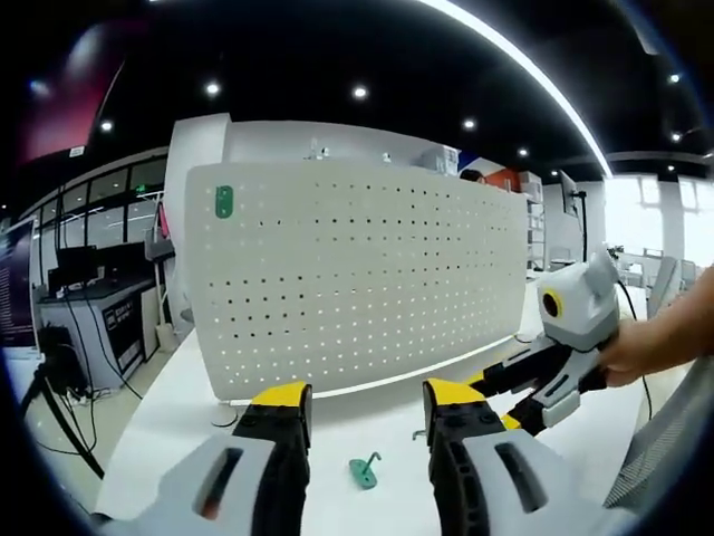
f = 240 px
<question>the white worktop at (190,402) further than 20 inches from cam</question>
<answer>No</answer>
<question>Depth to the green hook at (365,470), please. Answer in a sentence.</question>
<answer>From the viewpoint of this photo, the green hook at (365,470) is 7.6 inches away.</answer>
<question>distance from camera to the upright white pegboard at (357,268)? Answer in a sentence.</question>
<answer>From the viewpoint of this photo, the upright white pegboard at (357,268) is 13.7 inches away.</answer>
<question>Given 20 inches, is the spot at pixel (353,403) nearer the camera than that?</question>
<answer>Yes</answer>
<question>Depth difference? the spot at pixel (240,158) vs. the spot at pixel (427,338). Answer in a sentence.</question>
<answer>The extra depth of the spot at pixel (240,158) over the spot at pixel (427,338) is 72.7 inches.</answer>
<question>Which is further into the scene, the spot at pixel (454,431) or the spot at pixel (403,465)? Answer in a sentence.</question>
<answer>Between the spot at pixel (454,431) and the spot at pixel (403,465), the object deeper in the scene is the spot at pixel (403,465).</answer>
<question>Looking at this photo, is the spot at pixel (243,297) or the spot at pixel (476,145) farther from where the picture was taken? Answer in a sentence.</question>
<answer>Of the spot at pixel (243,297) and the spot at pixel (476,145), the more distant from the viewpoint is the spot at pixel (476,145).</answer>
